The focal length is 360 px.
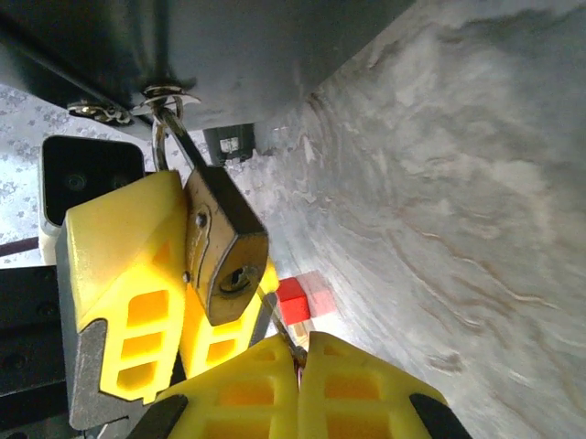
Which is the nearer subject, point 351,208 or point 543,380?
point 543,380

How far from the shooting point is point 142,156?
176 millimetres

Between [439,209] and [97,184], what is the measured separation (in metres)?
0.143

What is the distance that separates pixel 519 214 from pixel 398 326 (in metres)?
0.092

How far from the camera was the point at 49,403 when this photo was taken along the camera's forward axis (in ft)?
0.377

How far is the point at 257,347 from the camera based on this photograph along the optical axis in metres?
0.083

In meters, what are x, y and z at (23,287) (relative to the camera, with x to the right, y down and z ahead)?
(-0.096, 0.024, 0.125)

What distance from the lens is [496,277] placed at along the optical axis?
84mm

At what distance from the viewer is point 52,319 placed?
0.124m

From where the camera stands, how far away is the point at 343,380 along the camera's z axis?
2.82 inches

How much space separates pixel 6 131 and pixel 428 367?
0.877 m

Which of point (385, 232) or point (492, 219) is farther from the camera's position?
point (385, 232)

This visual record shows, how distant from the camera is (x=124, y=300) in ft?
0.278

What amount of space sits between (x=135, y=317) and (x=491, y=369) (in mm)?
95

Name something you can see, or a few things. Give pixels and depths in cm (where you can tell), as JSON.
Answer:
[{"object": "padlock", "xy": [224, 247], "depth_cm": 7.3}, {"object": "key", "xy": [277, 322]}]

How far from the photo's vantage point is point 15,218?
0.713 meters

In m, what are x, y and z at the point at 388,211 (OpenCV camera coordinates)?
(0.035, -0.003, 0.134)

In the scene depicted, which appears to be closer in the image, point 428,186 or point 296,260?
point 428,186
